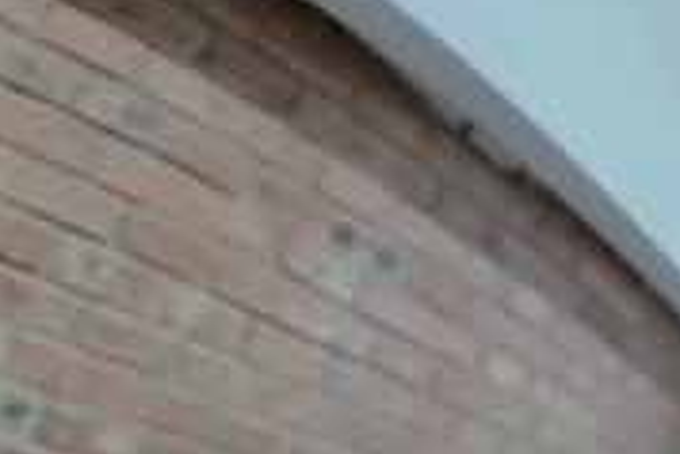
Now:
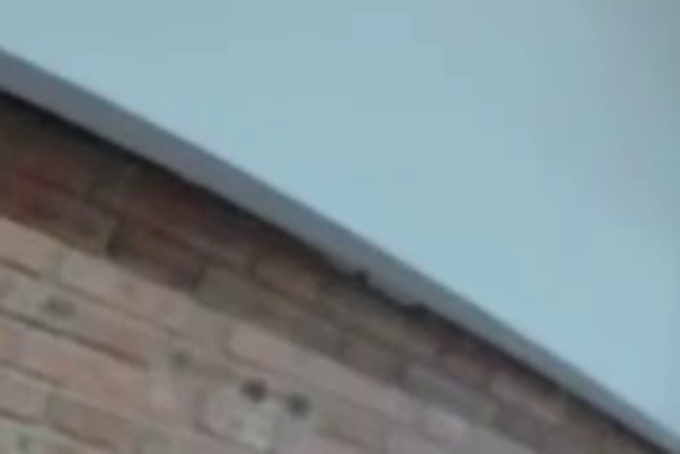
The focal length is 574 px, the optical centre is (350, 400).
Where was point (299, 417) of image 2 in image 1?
[386, 271]
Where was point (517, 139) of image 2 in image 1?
[642, 9]
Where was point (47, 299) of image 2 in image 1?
[128, 107]
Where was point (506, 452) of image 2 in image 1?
[584, 343]
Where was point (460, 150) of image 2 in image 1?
[586, 8]
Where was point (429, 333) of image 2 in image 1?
[525, 204]
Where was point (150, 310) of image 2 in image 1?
[241, 133]
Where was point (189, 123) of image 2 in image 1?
out of view
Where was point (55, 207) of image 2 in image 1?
[145, 9]
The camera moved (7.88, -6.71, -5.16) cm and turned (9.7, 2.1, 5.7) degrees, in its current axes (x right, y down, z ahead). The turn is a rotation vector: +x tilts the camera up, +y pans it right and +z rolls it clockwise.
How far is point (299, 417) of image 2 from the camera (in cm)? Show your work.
In image 1: (386, 271)
Lens distortion: small
Without the rotation = (386, 271) rotated by (-9.7, -2.1, -5.7) degrees = (356, 368)
Disparity in x = 356 - 299 = 57 px
Pixels from centre = 356 - 350 = 6 px
Depth = (focal length · move right - pixels from centre · move ahead) / disparity = (574 · 7.88 - 6 · (-5.16)) / 57 = (4523.12 - (-30.96)) / 57 = 4554.08 / 57 = 79.9 cm
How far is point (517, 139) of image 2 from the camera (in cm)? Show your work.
In image 1: (642, 9)
Lens distortion: too large to triangulate
Estimated depth ≈ 83.5 cm
